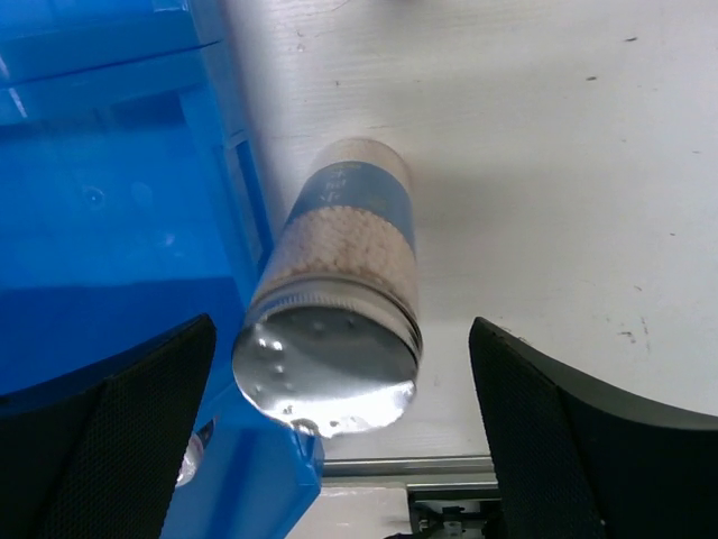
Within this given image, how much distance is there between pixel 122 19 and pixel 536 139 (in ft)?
0.644

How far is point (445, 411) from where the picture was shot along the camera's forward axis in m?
0.356

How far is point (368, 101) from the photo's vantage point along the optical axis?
0.753 ft

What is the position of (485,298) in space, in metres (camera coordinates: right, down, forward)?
(0.084, 0.015, 0.292)

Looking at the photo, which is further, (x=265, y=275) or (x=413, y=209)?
(x=413, y=209)

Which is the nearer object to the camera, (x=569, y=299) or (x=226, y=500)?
(x=569, y=299)

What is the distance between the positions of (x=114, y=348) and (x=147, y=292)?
2.12 inches

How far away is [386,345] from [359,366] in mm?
11

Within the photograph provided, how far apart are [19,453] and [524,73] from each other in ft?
0.783

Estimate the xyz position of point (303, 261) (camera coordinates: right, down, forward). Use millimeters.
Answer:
(-17, -5, 134)

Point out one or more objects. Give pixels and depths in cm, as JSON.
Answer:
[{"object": "shaker", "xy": [343, 280], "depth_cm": 12.4}, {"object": "blue bin", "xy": [112, 168], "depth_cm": 25.6}, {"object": "table", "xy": [539, 168], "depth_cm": 24.2}]

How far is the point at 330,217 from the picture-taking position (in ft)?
0.505

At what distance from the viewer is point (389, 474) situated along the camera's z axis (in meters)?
0.411

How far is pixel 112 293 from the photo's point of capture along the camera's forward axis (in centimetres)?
29.4

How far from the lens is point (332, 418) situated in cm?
14.1

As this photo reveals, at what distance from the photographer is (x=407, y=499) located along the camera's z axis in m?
0.419

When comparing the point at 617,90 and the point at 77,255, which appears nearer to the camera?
the point at 617,90

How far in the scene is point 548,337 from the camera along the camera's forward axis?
307 mm
